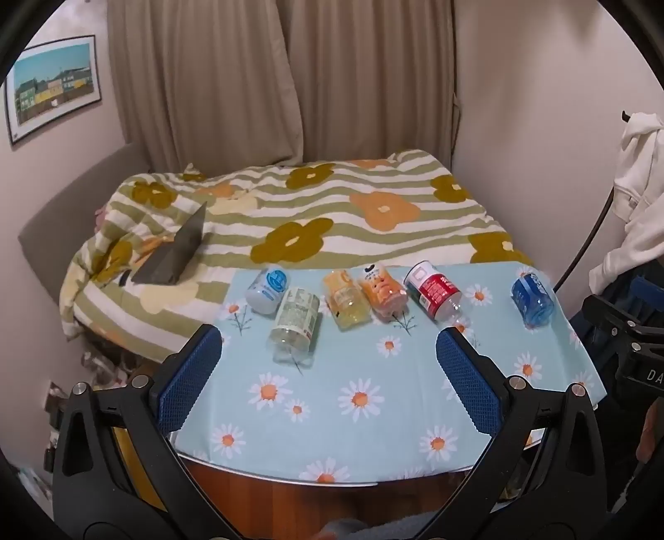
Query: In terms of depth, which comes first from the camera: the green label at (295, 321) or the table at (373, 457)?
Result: table
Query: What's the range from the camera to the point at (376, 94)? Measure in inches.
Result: 51.1
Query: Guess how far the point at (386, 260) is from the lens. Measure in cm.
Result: 73.2
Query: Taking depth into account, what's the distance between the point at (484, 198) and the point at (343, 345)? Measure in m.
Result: 1.194
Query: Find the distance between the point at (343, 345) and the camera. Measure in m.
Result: 0.387
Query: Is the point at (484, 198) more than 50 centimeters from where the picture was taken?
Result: yes
